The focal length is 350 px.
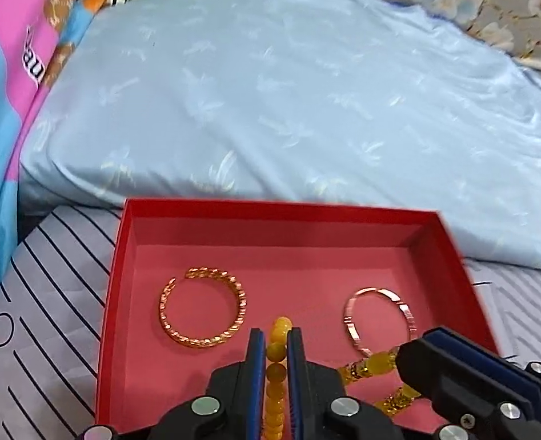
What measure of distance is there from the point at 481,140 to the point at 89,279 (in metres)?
0.48

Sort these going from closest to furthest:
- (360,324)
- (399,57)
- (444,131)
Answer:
1. (360,324)
2. (444,131)
3. (399,57)

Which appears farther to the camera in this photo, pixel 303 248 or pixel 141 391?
pixel 303 248

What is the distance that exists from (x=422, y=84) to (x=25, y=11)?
52.5cm

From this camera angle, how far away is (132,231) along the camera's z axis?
22.9cm

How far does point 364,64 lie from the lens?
0.47 metres

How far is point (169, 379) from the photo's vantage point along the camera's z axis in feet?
0.63

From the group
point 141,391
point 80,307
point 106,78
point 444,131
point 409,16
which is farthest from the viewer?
point 409,16

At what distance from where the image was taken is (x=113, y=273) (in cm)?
18.2

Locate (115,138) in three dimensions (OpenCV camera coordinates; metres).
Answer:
(-0.131, -0.071, 0.272)

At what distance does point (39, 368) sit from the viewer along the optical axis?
0.577 ft

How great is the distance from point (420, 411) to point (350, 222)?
0.484 ft

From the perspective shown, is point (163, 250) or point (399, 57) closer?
point (163, 250)

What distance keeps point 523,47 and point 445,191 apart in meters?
0.96

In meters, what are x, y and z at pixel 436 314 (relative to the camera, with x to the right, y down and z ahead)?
(0.133, 0.073, 0.251)

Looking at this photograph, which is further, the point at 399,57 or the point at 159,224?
the point at 399,57

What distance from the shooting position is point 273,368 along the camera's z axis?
0.12m

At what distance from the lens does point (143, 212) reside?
0.23m

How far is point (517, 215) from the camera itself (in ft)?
1.04

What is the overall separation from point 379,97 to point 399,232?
215 millimetres

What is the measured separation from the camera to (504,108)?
54.0 cm

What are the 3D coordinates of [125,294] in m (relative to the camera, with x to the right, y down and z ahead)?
(-0.093, 0.046, 0.207)

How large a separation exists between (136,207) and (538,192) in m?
0.46
